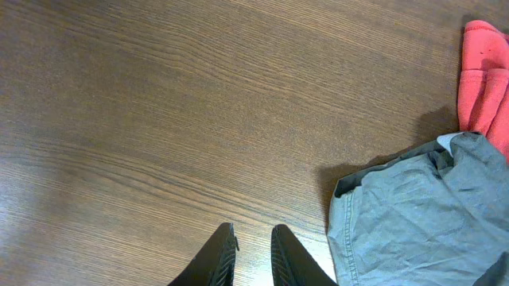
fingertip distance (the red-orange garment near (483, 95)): 43.0 cm.
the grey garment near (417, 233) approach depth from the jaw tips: 20.3 cm.
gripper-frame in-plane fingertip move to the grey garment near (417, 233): 23.1 cm right, then 19.4 cm down.
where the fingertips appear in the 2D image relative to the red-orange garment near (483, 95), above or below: Below.
